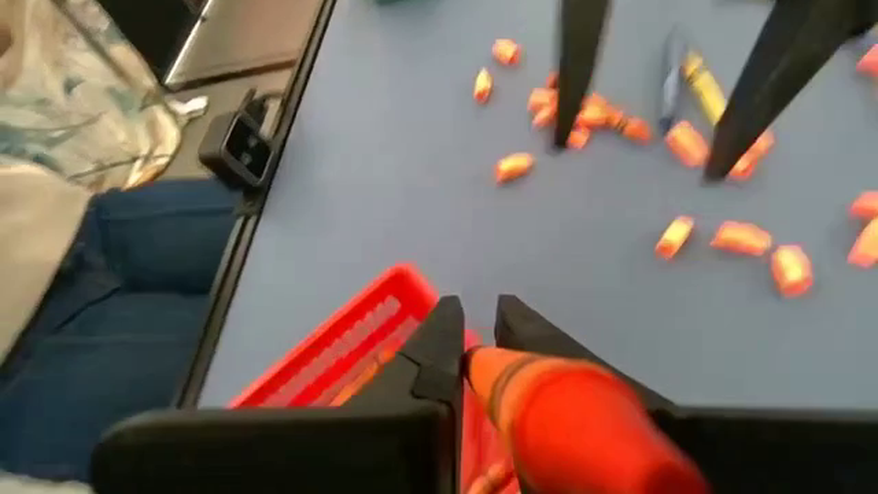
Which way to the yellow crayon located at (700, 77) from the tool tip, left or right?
Right
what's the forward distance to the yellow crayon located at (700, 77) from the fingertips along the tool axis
21.5cm
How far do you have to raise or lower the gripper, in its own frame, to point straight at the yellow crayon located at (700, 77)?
Up by 5.7cm
